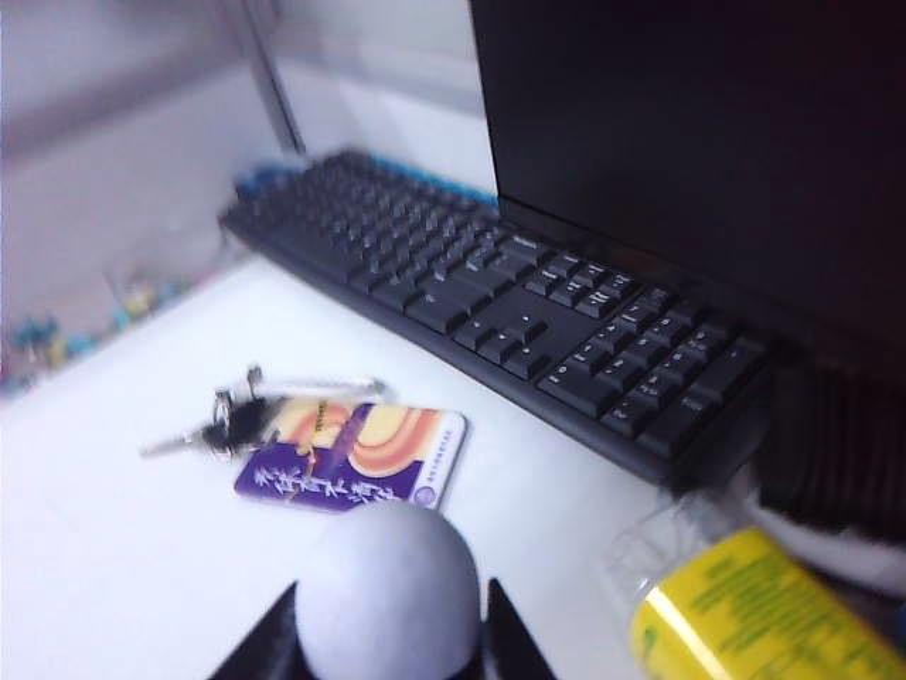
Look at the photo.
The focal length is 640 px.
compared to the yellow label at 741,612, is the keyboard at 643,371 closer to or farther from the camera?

farther

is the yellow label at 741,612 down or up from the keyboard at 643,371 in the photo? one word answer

down

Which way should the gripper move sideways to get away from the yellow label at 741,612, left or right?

left

